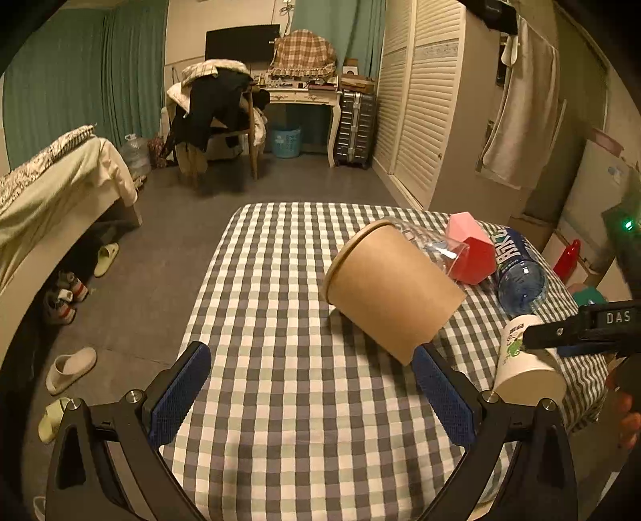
What distance separates the point at (213, 134) from the camera?
Around 1.30 meters

What distance separates the point at (300, 106) from the camera?
Around 1.98 meters

How far away does the point at (314, 108) sit from the point where this was shot?
Around 1.97 meters

I'm trying to figure out if the point at (380, 73) or the point at (404, 266) is closer to the camera. Which?
The point at (404, 266)

Need depth of the point at (197, 445) from the camera.
Around 0.13 meters

Say how far the point at (213, 134) is from the point at (197, 445).
Around 1.64 meters

How far away from the viewer does the point at (365, 334) sit?
Around 0.21 meters

